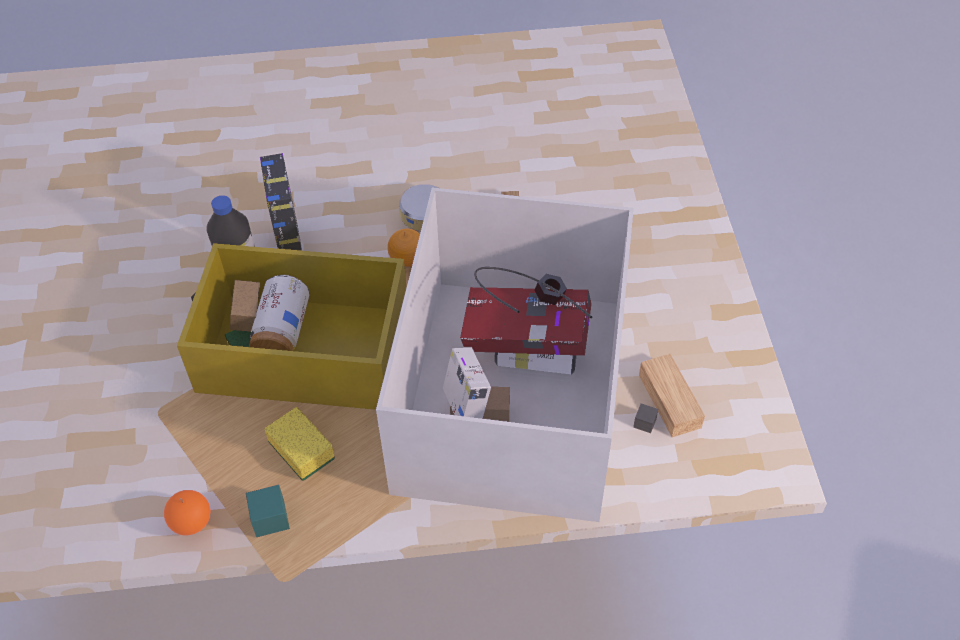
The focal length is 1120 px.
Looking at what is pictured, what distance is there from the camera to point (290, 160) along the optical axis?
202.4cm

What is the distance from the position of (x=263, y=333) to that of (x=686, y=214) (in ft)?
2.484

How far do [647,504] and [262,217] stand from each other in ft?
2.734

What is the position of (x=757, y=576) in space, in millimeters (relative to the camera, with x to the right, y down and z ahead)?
(574, 530, 2313)

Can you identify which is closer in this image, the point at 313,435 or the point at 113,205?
the point at 313,435

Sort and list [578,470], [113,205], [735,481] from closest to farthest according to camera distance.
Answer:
1. [578,470]
2. [735,481]
3. [113,205]

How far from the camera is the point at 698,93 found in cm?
324.1

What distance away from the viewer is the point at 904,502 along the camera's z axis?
2414mm

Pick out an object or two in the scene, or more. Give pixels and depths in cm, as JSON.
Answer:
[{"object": "nut", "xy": [548, 294], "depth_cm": 162.4}]

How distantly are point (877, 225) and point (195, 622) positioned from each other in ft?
6.353

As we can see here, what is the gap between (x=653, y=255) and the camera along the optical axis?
187.2cm

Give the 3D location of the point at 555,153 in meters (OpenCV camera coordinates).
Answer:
(0.137, -0.301, 2.026)

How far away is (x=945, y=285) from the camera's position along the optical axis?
2.786 m

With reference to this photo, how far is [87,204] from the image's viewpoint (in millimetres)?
1963

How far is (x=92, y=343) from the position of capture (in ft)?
5.820

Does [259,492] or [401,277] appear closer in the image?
[259,492]

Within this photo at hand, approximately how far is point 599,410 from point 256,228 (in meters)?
0.680

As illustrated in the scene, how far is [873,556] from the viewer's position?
2338mm
